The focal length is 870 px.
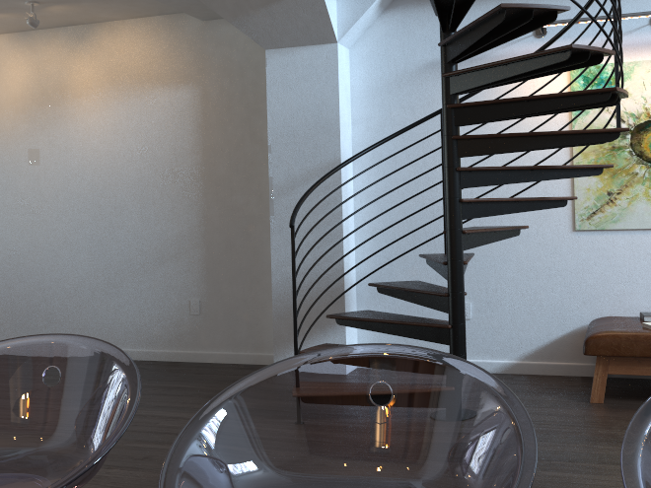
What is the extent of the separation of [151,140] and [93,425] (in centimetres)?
616

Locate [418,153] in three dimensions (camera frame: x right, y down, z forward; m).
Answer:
(0.72, -0.71, 6.78)

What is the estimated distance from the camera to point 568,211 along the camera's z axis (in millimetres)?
6446

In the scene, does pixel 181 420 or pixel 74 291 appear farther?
pixel 74 291

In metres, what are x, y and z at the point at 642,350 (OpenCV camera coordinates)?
(1.94, 0.65, 5.46)

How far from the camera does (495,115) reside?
502 cm

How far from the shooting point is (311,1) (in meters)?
6.40

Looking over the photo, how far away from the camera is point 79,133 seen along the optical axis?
7.77 metres

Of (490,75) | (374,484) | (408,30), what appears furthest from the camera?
(408,30)

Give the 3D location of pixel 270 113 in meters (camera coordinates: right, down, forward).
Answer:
(-0.43, -1.03, 6.84)

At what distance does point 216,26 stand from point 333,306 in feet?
8.45

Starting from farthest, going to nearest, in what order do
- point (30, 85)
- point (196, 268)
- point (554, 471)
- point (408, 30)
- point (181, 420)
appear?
point (30, 85) > point (196, 268) > point (408, 30) > point (181, 420) > point (554, 471)

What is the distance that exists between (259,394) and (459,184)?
12.8 ft

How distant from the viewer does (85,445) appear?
1.59 meters

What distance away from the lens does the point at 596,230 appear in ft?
21.0

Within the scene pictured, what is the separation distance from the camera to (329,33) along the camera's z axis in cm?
658

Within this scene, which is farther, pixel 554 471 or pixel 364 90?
pixel 364 90

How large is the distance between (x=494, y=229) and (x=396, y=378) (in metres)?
4.23

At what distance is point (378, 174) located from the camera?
6896 millimetres

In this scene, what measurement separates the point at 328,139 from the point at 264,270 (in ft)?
4.18

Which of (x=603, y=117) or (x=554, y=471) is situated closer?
(x=554, y=471)

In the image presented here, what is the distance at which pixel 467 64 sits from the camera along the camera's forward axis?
663 centimetres

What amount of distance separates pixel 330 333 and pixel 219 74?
7.80 ft
